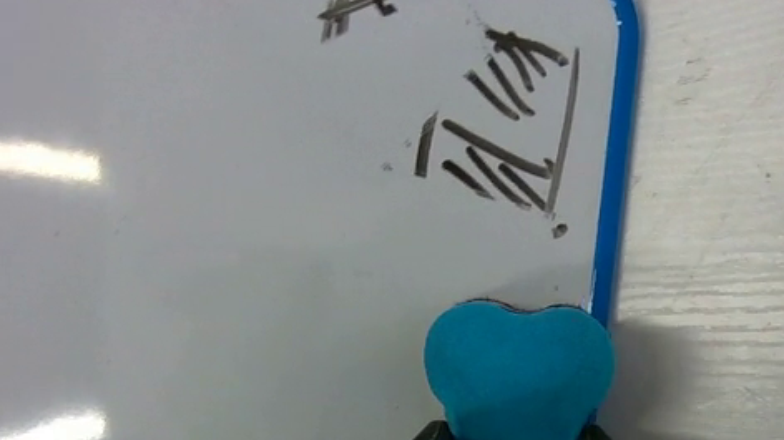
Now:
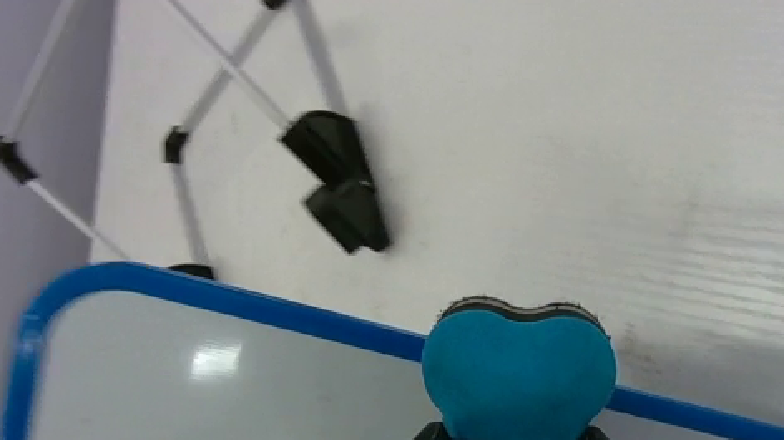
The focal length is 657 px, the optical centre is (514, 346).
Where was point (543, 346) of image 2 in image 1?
moved
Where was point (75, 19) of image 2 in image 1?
out of view
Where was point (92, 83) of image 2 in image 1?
out of view
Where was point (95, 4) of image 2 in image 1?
out of view
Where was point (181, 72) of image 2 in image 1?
out of view
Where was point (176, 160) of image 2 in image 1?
out of view
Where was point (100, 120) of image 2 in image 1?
out of view
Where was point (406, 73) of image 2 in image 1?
out of view
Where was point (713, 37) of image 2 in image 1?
out of view
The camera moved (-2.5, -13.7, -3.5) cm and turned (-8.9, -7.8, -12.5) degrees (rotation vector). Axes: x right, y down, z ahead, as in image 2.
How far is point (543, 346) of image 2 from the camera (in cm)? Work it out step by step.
Same point in image 1: it moved, so can't triangulate
Estimated depth ≈ 12.4 cm
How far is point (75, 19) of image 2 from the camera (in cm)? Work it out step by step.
Same point in image 1: out of view, so can't triangulate
Estimated depth ≈ 50.8 cm
